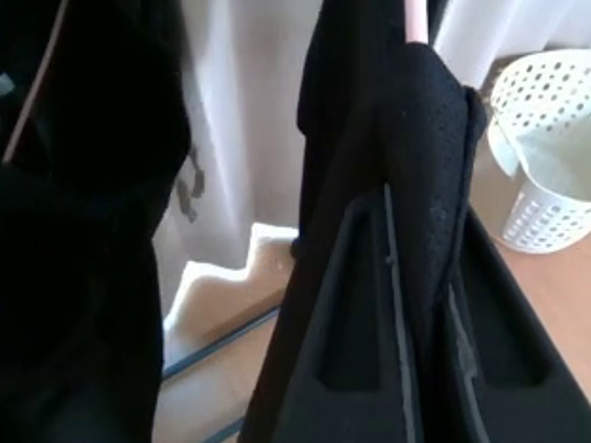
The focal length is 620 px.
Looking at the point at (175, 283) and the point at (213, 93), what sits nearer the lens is the point at (213, 93).
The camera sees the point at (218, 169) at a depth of 95.9 cm.
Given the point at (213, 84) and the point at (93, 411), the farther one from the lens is the point at (213, 84).
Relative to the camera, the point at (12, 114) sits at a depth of 35.5 cm.
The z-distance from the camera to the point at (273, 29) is 77.5 cm.
